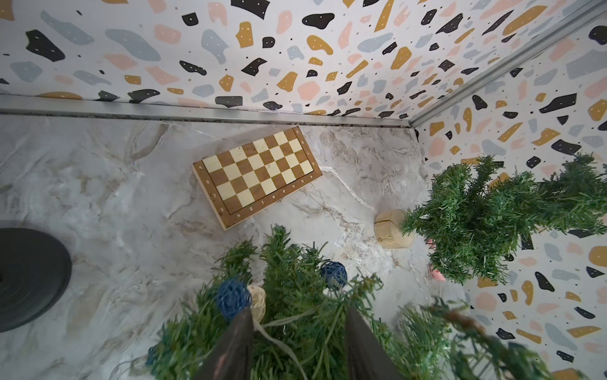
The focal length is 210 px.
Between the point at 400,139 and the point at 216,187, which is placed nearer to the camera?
the point at 216,187

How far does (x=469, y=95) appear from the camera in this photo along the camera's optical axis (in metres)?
0.646

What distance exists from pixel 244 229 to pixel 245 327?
33.9cm

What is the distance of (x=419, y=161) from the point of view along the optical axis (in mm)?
729

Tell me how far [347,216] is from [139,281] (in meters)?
0.423

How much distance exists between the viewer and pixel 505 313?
645mm

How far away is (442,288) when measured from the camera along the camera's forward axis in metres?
0.633

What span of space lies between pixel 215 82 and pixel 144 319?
38.5 centimetres

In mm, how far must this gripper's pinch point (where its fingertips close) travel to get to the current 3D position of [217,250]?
321

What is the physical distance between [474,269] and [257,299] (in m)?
0.393

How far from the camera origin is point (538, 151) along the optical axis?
1.809 ft

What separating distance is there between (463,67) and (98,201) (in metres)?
0.819

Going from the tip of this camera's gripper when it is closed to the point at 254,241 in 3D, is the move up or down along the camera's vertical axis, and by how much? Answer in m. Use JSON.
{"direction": "down", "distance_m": 0.028}

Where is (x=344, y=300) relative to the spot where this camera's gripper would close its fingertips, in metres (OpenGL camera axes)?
(0.027, -0.009, -0.037)

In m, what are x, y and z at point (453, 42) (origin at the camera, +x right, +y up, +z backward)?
(0.324, 0.306, -0.448)

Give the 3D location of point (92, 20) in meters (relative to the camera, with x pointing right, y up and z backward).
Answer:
(-0.250, 0.201, -0.257)

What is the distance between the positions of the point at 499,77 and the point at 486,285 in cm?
58.3

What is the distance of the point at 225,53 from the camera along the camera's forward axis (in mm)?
343

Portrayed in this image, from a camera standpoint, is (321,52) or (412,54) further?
(412,54)

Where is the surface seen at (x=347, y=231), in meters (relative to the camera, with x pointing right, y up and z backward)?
(0.116, -0.077, -0.519)

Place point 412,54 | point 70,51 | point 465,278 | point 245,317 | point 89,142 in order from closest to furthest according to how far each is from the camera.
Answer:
point 245,317
point 70,51
point 89,142
point 465,278
point 412,54

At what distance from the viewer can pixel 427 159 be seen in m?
0.784

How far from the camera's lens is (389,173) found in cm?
64.1

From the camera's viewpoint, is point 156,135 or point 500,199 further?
point 156,135

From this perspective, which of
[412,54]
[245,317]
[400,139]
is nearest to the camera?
[245,317]

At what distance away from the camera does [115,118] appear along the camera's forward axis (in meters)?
0.354

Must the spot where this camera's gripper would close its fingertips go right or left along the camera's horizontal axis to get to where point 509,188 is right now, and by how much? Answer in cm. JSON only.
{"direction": "right", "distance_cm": 31.0}
